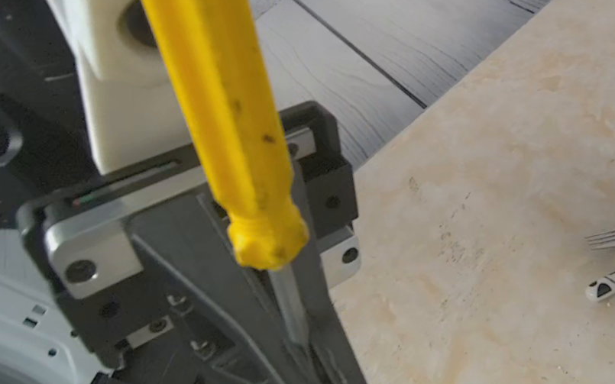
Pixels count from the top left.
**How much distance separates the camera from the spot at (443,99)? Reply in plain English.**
The depth of the spot at (443,99) is 0.699 metres.

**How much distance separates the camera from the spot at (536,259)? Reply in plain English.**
The depth of the spot at (536,259) is 0.434 metres.

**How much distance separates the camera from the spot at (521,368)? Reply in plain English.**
The depth of the spot at (521,368) is 0.384 metres.

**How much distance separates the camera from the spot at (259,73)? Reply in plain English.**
The depth of the spot at (259,73) is 0.095 metres.

